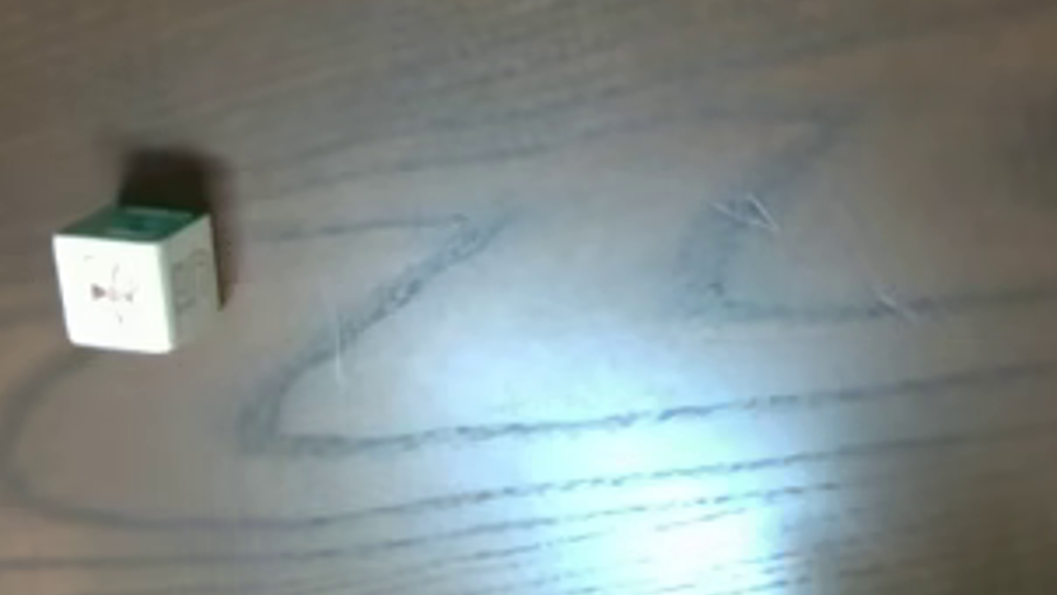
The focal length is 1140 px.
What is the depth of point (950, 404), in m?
0.294
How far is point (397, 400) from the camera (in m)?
0.325
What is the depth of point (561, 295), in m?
0.303
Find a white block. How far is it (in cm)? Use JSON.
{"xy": [138, 267], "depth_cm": 28.8}
